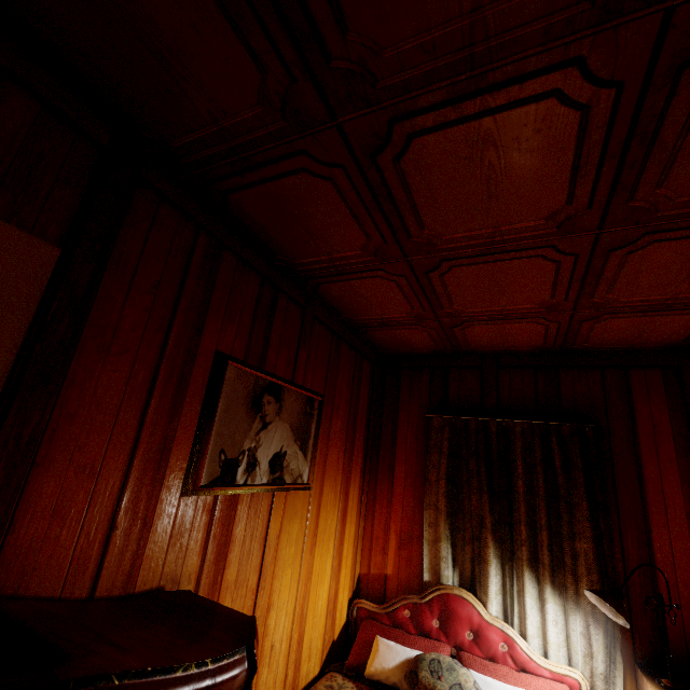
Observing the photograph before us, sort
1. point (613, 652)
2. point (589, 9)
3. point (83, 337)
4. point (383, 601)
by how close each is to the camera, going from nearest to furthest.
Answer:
point (589, 9) → point (83, 337) → point (613, 652) → point (383, 601)

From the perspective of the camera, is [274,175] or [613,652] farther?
[613,652]

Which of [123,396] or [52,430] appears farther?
[123,396]

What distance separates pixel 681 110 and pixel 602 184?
28cm

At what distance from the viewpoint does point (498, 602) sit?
243 centimetres

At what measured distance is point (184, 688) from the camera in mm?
838

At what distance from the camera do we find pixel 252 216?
1.65 m

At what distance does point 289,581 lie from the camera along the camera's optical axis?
210 centimetres

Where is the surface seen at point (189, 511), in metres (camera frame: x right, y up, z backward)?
(-0.67, -0.71, -1.48)

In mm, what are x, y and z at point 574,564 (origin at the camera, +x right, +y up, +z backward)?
(1546, -1481, -2328)

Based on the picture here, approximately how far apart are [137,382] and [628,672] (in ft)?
10.8

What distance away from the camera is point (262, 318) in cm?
194

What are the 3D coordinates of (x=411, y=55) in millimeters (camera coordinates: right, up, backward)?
(177, 773, -921)

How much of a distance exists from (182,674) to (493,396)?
2.76m

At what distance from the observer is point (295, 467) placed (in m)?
2.17

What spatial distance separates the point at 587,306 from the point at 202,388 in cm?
222

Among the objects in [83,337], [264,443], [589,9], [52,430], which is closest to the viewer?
[589,9]

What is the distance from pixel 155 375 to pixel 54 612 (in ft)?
2.43

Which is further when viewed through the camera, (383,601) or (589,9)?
(383,601)

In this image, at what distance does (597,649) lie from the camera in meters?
2.14

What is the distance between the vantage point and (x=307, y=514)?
2297mm

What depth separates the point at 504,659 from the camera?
2281 mm

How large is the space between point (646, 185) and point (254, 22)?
1.37m
